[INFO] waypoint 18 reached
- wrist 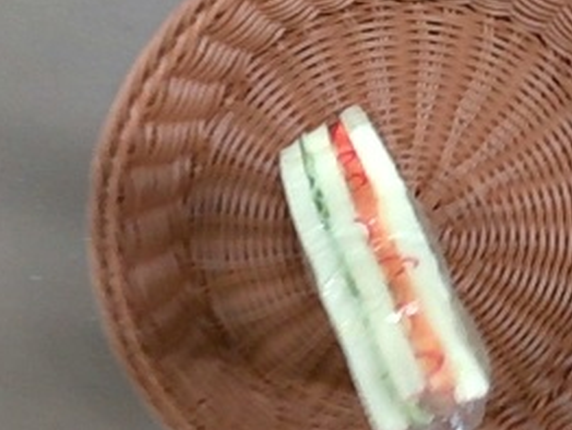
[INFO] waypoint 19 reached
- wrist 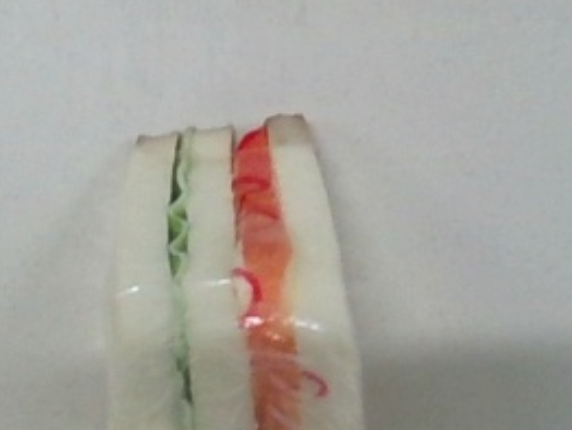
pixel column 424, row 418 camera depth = 23 cm
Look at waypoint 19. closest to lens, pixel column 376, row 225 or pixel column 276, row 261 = pixel column 276, row 261
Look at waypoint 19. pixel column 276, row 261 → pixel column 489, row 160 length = 9 cm
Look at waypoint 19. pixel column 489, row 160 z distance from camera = 24 cm
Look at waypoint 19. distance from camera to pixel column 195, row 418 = 15 cm
